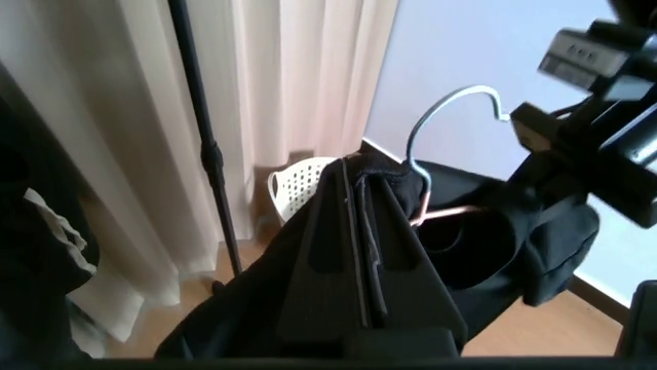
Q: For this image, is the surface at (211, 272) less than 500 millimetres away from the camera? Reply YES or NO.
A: NO
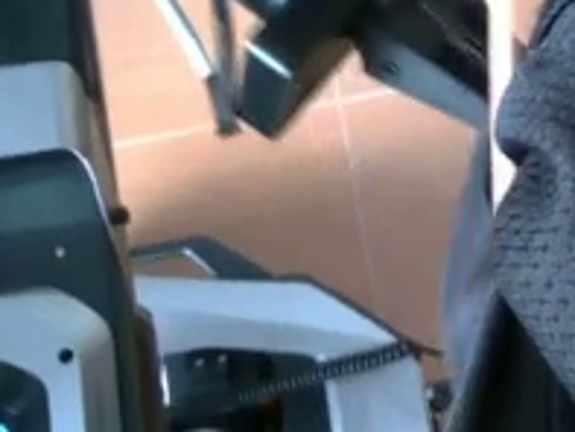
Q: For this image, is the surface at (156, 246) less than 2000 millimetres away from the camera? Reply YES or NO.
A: YES
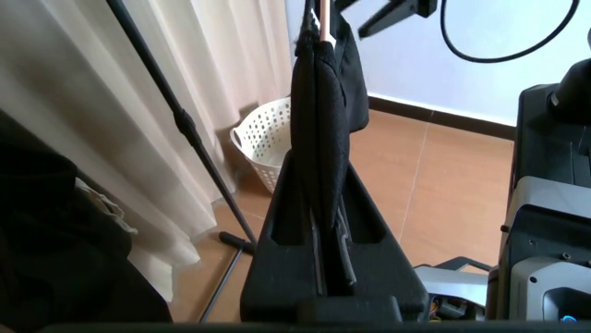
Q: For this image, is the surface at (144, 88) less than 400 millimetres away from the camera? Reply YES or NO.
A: NO
